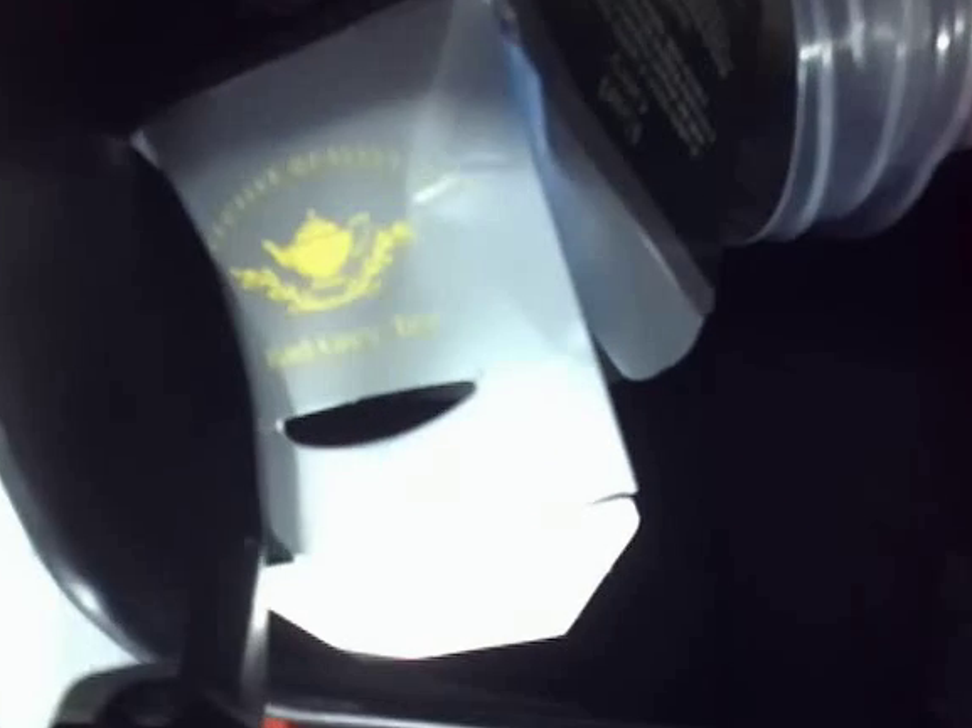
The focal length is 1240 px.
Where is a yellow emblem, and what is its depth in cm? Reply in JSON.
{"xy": [337, 255], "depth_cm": 15.4}
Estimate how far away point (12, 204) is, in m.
0.150
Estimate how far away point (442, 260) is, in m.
0.152
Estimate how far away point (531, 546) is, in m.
0.162
